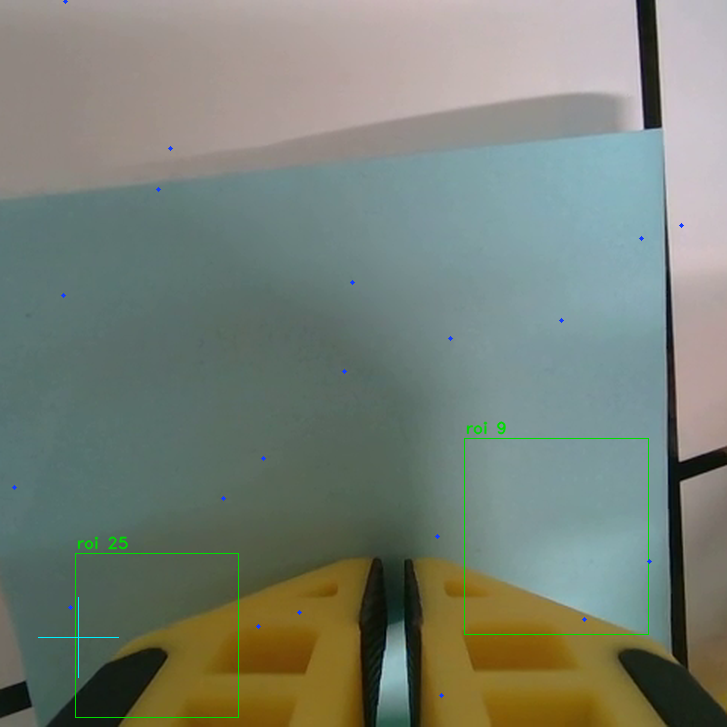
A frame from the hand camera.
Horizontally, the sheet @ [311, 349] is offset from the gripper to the left.
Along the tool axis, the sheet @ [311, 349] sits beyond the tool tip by 0.6 cm.
